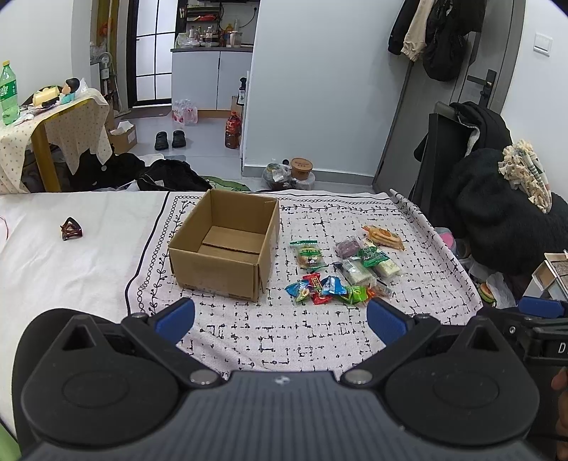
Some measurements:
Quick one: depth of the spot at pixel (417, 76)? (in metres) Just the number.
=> 1.145
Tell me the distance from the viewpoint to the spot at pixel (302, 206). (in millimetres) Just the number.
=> 664
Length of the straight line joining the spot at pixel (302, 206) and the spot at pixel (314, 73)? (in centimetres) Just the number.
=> 101.0
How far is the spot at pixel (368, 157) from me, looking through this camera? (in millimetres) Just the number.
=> 1623
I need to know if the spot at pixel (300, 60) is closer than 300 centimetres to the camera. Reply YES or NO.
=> YES
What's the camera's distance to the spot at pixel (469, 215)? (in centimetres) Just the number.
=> 50.7
